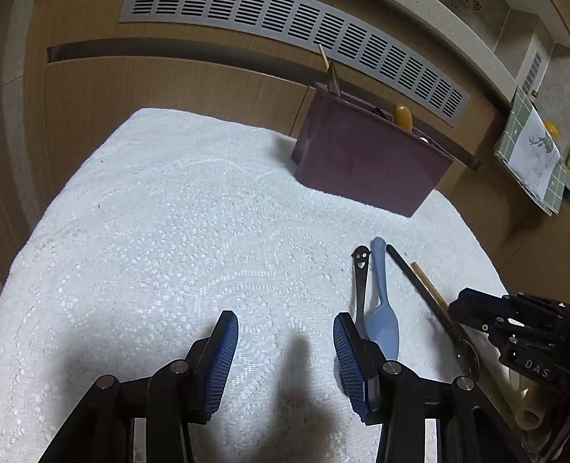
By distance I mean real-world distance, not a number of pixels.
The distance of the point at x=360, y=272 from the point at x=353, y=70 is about 12.1 inches.
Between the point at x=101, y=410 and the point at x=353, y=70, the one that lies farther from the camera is the point at x=353, y=70.
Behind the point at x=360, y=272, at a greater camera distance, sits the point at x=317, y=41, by 3.3 inches.
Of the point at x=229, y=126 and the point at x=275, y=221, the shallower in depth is the point at x=275, y=221.
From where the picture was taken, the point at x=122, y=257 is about 5.6 inches away.
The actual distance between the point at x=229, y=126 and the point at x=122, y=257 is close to 10.3 inches.
